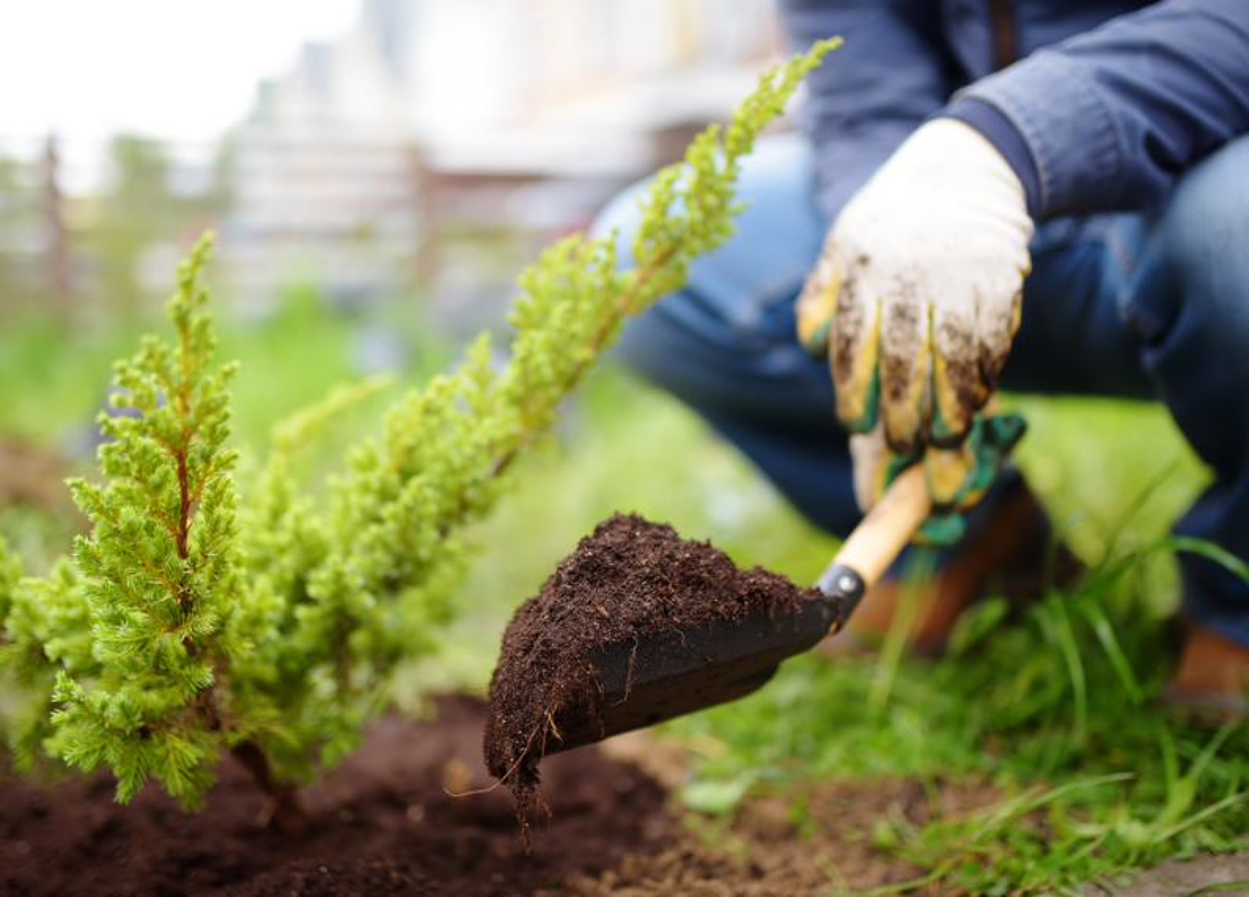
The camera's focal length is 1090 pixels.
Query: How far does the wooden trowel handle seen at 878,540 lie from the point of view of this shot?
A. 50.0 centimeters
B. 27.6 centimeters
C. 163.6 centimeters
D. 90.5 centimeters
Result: A
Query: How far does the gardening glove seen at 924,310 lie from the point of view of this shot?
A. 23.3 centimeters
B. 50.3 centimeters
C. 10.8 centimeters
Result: B
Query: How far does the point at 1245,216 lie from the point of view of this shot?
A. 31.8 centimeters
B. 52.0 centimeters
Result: B
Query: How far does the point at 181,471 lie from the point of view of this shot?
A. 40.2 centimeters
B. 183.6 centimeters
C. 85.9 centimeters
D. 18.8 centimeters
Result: A
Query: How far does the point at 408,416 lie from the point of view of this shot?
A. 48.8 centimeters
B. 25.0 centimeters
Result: A
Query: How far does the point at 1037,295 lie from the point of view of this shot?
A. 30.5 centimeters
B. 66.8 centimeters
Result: B
